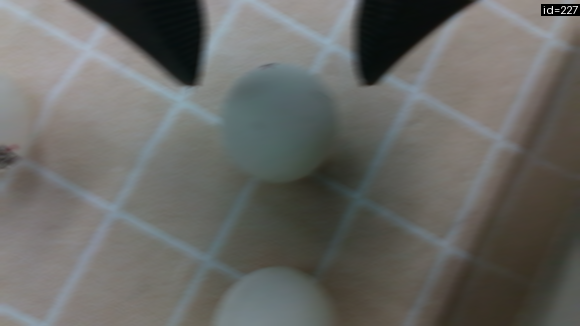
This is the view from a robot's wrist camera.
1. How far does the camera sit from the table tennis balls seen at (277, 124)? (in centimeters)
12.4 centimetres
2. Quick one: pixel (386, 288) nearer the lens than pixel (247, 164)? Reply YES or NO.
NO
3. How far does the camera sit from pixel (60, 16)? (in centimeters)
15.7 centimetres
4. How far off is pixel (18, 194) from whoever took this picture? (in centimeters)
15.2 centimetres
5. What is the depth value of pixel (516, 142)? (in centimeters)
16.5 centimetres
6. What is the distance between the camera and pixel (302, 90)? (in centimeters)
12.6 centimetres
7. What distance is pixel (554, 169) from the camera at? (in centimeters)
16.2 centimetres
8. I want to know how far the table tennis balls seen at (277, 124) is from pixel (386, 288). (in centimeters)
8.2 centimetres
